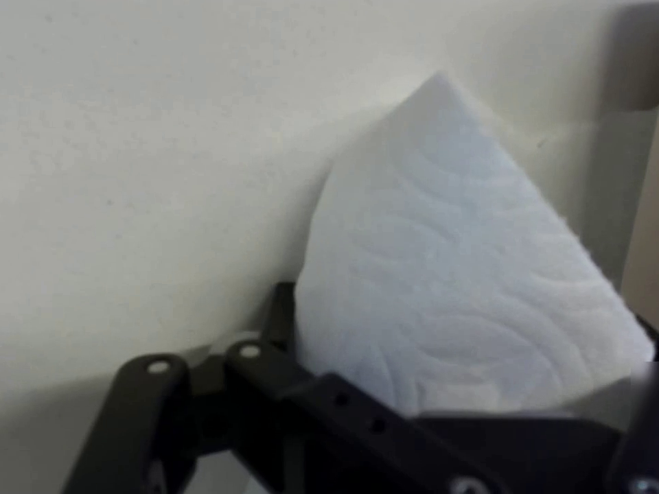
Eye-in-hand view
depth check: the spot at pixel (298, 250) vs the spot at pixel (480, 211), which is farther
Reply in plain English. The spot at pixel (298, 250) is the farther one.
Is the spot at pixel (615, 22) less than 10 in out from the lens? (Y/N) Y.
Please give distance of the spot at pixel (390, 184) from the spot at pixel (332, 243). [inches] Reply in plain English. 1 in or so.
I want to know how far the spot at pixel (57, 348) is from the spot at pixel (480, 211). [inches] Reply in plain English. I'd say 4 in.
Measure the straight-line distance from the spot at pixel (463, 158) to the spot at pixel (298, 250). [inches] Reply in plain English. Straight line: 2 in.
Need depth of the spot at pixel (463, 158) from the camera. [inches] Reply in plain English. The spot at pixel (463, 158) sits about 5 in away.
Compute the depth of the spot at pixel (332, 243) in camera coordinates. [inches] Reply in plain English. That's 6 in.
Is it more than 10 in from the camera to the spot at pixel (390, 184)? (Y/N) N.
